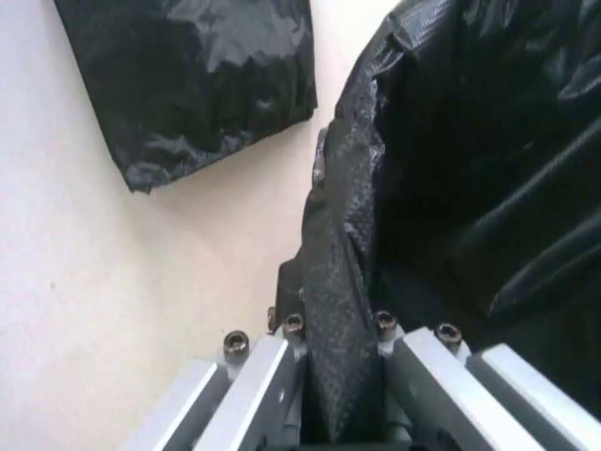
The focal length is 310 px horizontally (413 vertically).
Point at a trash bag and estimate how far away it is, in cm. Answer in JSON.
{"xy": [191, 80], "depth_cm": 34.2}
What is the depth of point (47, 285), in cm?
39.2
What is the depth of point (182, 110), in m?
0.348
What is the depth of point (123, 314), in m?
0.449
